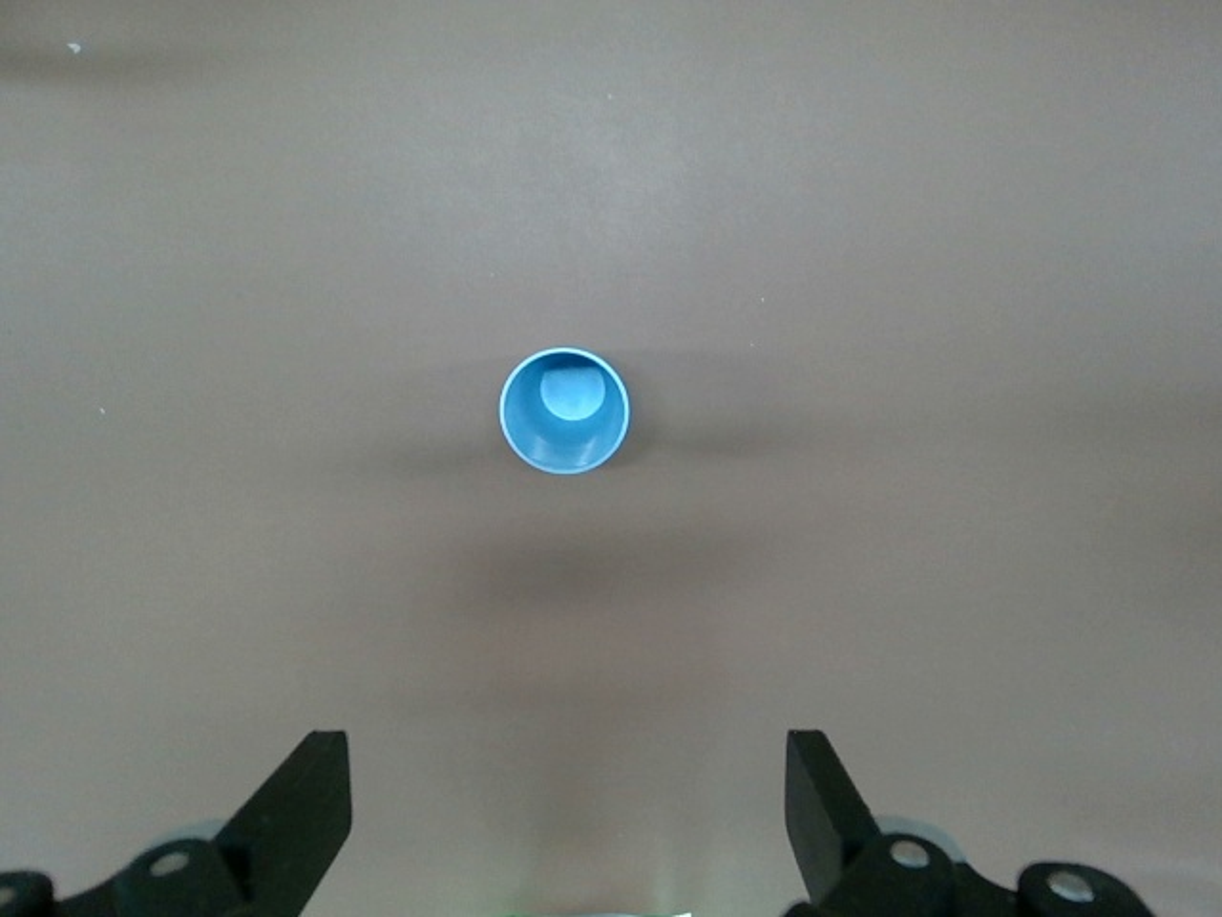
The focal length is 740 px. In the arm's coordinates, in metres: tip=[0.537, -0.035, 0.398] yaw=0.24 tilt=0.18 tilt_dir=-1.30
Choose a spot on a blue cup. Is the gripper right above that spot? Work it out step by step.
Blue cup: at (566, 411)
Spot straight below the gripper: (598, 408)
Gap right in the picture: about -0.024 m
Gap up in the picture: about -0.003 m
Picture right, in the arm's axes = (cos(yaw), sin(yaw)) = (cos(0.24), sin(0.24)) = (0.971, 0.238)
Picture up, in the arm's axes = (-sin(yaw), cos(yaw)) = (-0.238, 0.971)
Move = gap right * picture right + gap up * picture up = -0.024 * (0.971, 0.238) + (-0.003) * (-0.238, 0.971) = (-0.023, -0.009) m
New position = tip + move = (0.537, -0.035) + (-0.023, -0.009) = (0.514, -0.044) m
Distance to move = sqrt((-0.023)^2 + (-0.009)^2) = 0.025 m
Lined up (within 0.02 m)? 0.025 >= 0.02, so no
